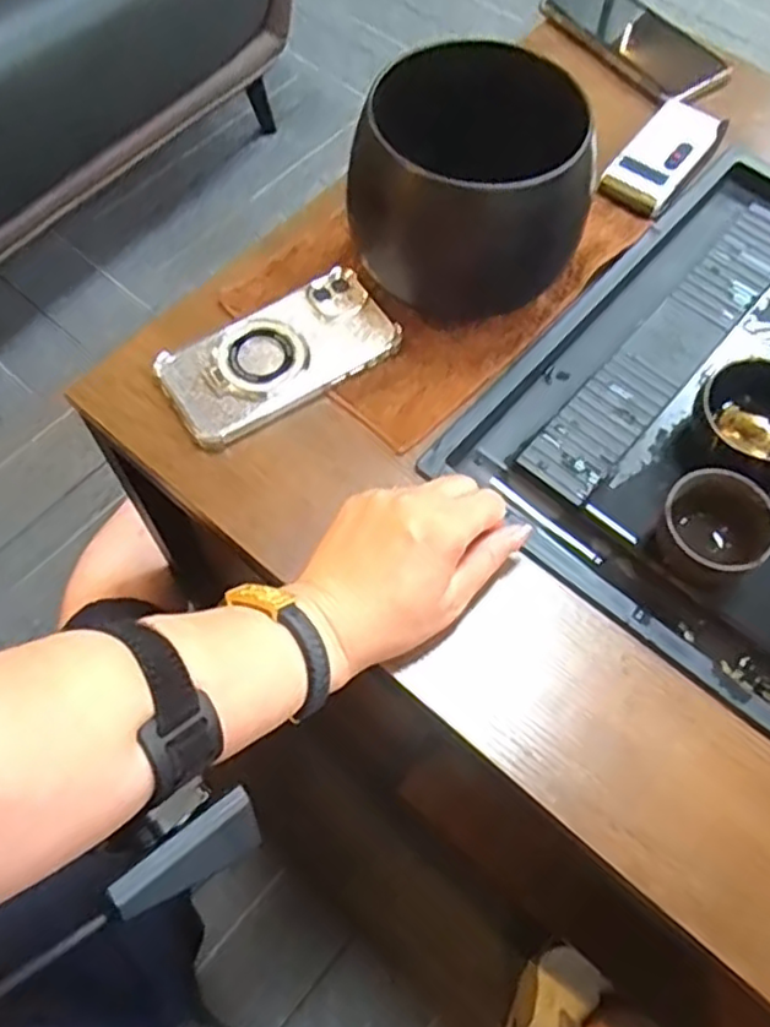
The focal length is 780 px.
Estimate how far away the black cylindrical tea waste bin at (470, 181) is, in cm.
49.1
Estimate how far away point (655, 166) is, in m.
0.570
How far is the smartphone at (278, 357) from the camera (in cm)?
49.7
